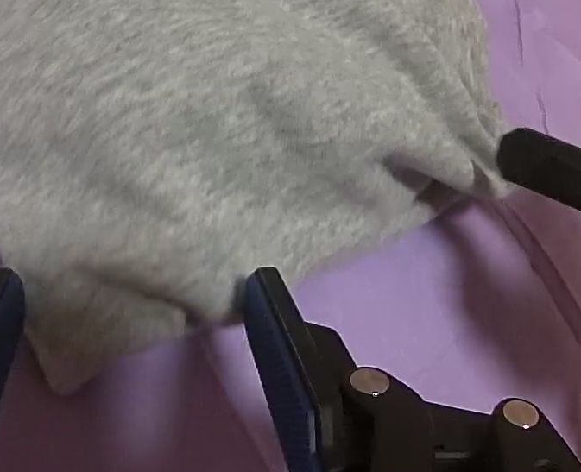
- Is the camera more than 0.2 m away from point 85,236? Answer yes or no.
- no
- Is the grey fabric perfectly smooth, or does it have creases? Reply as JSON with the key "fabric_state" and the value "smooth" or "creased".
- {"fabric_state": "creased"}
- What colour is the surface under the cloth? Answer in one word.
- Purple
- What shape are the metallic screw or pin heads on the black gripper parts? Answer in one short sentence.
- They are round.
